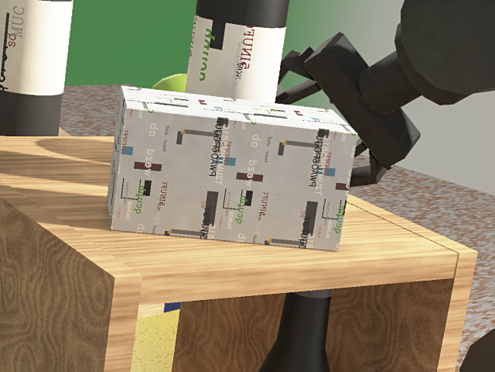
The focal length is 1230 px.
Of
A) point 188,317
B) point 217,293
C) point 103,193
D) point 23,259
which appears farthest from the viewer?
point 188,317

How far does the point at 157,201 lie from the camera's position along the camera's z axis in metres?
0.701

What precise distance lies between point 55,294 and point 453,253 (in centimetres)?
24.8

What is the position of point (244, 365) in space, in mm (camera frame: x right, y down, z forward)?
(-3, 139, 955)

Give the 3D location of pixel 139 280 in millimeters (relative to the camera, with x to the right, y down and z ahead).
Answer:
(-55, 49, 631)

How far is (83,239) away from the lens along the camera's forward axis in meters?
0.676

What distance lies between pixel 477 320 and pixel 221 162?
319.7 centimetres

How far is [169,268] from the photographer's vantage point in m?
0.650

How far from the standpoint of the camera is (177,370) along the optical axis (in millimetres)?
1036

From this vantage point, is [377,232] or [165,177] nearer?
[165,177]

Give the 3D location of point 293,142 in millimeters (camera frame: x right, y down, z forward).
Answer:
(26, -25, 704)

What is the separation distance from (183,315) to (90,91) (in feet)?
18.764

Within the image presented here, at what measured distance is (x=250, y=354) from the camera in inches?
37.31

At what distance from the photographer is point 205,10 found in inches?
30.92

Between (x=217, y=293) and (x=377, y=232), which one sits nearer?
(x=217, y=293)

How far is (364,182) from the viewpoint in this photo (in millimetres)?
1122

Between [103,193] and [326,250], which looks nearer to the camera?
[326,250]

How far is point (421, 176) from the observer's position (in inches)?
225.53

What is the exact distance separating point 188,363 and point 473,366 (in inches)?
9.32

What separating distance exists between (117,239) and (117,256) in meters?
0.033

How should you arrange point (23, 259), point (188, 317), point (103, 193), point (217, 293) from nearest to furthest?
point (217, 293) < point (23, 259) < point (103, 193) < point (188, 317)

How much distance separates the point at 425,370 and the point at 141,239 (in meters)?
0.216

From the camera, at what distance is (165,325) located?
1336 mm
